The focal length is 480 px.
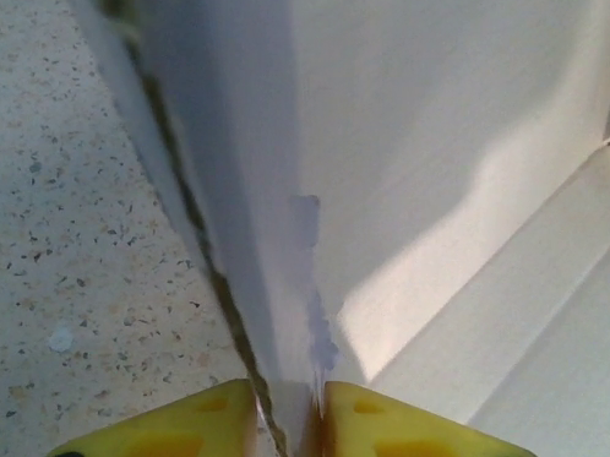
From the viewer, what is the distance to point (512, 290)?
0.178m

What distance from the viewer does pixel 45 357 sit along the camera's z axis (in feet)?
0.469

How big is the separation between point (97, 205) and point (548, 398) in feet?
0.559

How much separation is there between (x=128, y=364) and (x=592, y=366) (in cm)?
15.6

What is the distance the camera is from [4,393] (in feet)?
0.446

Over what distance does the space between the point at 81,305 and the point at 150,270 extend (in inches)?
0.97

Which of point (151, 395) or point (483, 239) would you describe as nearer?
point (151, 395)

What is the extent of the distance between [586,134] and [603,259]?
51mm

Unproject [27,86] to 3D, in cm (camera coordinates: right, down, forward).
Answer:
(-11.9, -6.1, 19.8)

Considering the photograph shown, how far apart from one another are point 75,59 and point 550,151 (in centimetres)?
20.2

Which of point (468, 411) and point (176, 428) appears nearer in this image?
point (176, 428)

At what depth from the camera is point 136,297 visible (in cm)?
15.7

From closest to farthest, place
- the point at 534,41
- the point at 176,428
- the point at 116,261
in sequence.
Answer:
the point at 176,428 < the point at 534,41 < the point at 116,261

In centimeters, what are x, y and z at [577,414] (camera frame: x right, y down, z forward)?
(8.9, 6.1, 15.8)

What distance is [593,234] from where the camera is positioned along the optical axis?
197 mm

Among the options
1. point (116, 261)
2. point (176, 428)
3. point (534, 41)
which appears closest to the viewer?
point (176, 428)

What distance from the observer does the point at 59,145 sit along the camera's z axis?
0.606ft

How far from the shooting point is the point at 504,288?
178mm

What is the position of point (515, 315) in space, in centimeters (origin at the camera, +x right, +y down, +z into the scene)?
(7.5, 3.1, 17.3)

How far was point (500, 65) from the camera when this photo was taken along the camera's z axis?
0.127 meters

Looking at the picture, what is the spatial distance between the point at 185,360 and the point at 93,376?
28 mm

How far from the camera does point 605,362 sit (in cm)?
16.9

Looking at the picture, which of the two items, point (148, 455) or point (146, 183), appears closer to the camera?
point (148, 455)
